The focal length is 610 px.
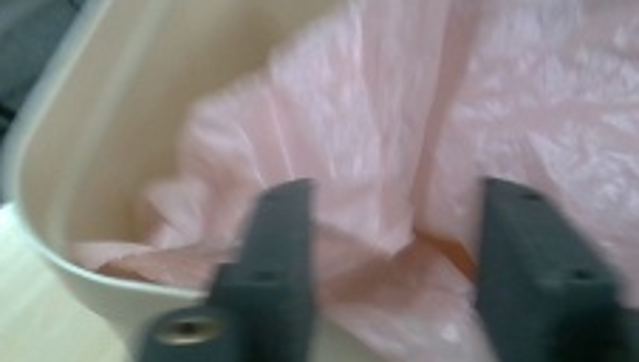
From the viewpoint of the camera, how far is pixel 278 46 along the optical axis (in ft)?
0.883

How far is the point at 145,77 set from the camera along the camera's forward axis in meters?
0.200

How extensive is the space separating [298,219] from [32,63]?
1.701 metres

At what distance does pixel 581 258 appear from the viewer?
0.258 ft

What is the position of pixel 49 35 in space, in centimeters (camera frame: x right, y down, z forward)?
(-72.8, -39.3, 167.1)

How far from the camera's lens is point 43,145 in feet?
0.495

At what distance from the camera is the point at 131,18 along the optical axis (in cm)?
19.0

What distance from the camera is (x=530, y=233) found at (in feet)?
0.282

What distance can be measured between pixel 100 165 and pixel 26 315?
31.5cm

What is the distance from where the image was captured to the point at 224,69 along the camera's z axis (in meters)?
0.257

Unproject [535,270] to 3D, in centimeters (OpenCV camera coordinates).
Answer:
(2.8, 1.1, 7.7)

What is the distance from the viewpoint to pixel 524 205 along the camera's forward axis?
0.095 meters

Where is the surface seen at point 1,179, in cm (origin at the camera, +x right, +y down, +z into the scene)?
(-68.9, -0.2, 134.0)

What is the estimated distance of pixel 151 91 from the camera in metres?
0.205
